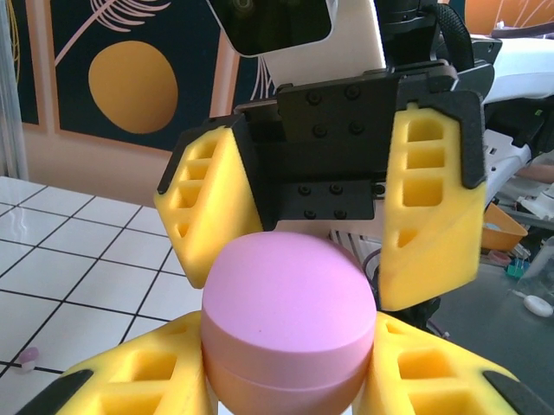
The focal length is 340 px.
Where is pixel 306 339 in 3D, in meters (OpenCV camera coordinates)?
(0.006, 0.025, 0.066)

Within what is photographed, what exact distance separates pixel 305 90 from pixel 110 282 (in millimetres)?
483

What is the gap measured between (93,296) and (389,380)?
515 millimetres

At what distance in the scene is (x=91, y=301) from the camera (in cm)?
47.6

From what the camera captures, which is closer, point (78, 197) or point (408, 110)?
point (408, 110)

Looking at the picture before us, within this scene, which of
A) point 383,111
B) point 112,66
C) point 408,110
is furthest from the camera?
point 112,66

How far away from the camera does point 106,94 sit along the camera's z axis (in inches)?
27.05

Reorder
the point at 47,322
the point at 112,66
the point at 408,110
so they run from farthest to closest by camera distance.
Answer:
1. the point at 112,66
2. the point at 47,322
3. the point at 408,110

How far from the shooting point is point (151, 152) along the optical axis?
29.16 inches

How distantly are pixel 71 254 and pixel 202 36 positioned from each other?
0.452 meters

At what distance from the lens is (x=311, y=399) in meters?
0.069

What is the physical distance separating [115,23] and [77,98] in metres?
0.170

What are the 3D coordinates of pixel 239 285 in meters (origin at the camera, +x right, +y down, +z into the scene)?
(-0.008, 0.017, 0.077)

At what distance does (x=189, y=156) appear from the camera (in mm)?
139

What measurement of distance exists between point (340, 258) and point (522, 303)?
823 mm

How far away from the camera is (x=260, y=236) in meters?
0.095

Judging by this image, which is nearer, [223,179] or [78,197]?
[223,179]

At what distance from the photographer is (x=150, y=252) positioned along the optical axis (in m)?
0.599

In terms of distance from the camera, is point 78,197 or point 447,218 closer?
point 447,218

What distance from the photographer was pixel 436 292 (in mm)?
96

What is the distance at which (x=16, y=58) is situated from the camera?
65.5 cm

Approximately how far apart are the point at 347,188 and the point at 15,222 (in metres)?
0.645

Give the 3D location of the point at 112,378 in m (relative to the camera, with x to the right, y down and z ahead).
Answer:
(-0.031, 0.032, 0.064)
